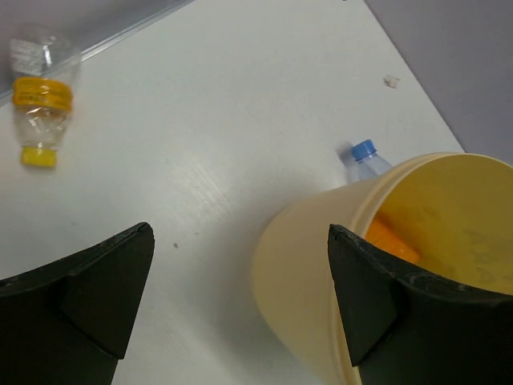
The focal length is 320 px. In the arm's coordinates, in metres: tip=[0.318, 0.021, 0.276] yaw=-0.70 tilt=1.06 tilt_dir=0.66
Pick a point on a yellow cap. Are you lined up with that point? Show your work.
Yellow cap: pixel (33, 156)
Spot straight below the gripper: (174, 236)
Gap right in the image ≈ -0.155 m
Gap up in the image ≈ 0.083 m
Image right, in the arm's axes = (cos(yaw), sin(yaw)) = (cos(-0.70), sin(-0.70)) = (0.765, -0.644)
Image up, in the arm's axes = (-sin(yaw), cos(yaw)) = (0.644, 0.765)
Move = gap right × image right + gap up × image up = -0.155 × (0.765, -0.644) + 0.083 × (0.644, 0.765) = (-0.065, 0.163) m
Goal = tip + move = (0.318, 0.021) + (-0.065, 0.163) = (0.253, 0.184) m
Distance to move = √((-0.065)² + 0.163²) = 0.175 m
Lined up (within 0.02 m)? 0.175 ≥ 0.02, so no
